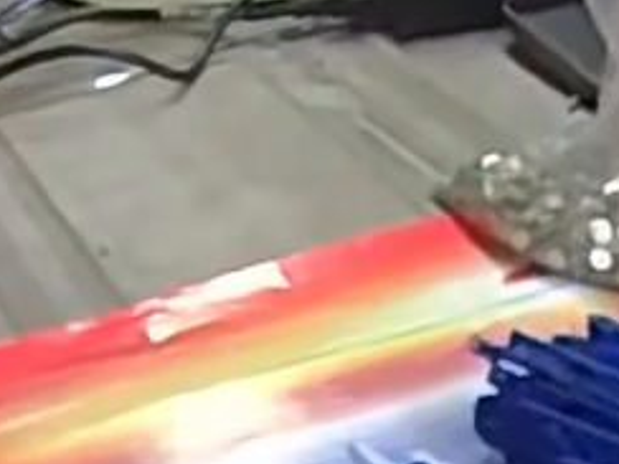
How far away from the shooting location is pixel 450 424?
0.487 metres

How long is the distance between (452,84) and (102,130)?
16.1cm

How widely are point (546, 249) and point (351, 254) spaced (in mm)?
74

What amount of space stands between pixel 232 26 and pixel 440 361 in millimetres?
319

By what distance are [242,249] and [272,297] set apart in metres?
0.038

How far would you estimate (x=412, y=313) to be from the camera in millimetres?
551

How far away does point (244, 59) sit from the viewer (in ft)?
2.517

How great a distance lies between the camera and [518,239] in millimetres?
574

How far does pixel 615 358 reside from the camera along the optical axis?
0.456 m

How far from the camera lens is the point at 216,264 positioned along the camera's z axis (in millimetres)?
587

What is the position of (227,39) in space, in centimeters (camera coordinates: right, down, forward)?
(-4.2, -9.9, 78.3)

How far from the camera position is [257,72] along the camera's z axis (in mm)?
753

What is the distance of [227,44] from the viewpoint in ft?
2.558

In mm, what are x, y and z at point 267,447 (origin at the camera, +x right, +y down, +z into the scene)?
(-13, 67, 480)

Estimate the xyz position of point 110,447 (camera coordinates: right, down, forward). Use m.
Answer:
(-0.064, 0.069, 0.488)

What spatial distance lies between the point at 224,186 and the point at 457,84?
0.129 meters

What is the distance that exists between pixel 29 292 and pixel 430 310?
0.499 ft

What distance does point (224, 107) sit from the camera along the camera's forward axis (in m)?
0.716
